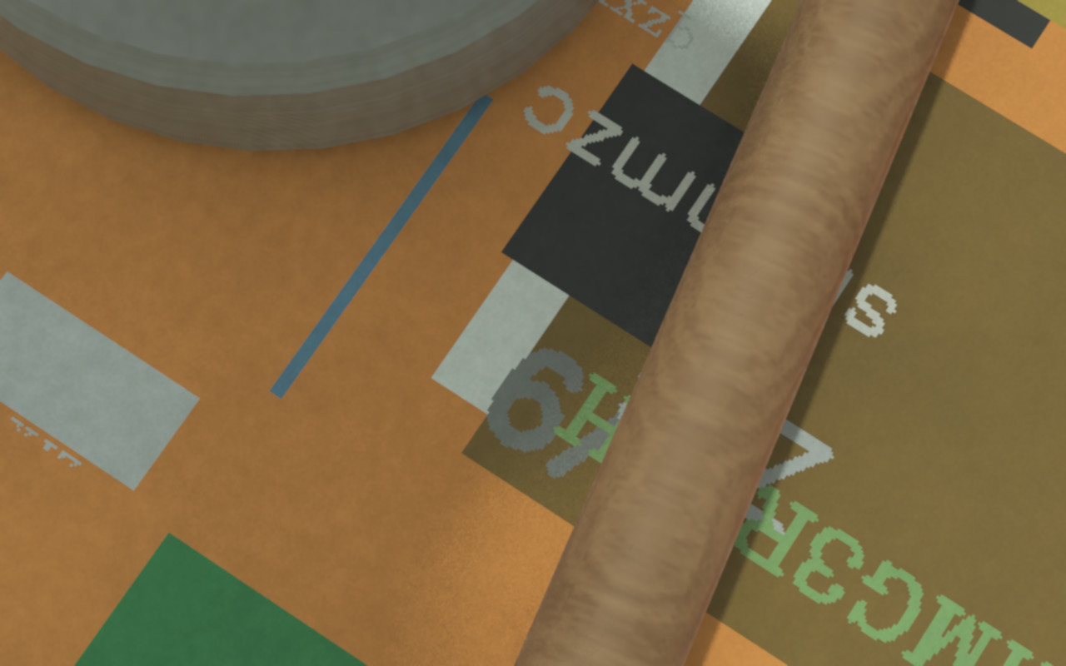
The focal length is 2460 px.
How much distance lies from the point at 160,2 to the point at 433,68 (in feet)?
0.150

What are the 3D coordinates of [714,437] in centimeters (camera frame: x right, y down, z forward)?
(2.9, 1.7, 39.3)

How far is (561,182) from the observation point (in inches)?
16.94

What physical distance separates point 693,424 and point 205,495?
85mm

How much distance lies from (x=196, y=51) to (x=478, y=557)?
9.6cm

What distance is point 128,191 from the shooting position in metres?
0.430

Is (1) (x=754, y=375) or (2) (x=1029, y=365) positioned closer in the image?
(1) (x=754, y=375)

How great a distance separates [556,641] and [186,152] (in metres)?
0.112

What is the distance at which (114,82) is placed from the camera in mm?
408

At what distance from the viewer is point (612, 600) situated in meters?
0.385

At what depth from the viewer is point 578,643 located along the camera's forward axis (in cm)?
38.4

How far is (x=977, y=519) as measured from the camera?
41.5 cm

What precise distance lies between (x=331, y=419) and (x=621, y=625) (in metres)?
0.067

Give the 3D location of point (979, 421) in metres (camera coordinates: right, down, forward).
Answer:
(0.076, 0.015, 0.419)

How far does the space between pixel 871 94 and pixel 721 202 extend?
3.1 cm

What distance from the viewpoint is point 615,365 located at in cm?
42.2

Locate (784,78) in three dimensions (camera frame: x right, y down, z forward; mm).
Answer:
(42, -43, 413)

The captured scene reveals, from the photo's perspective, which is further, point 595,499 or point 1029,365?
point 1029,365

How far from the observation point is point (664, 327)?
40.6cm

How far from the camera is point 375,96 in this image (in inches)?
16.10
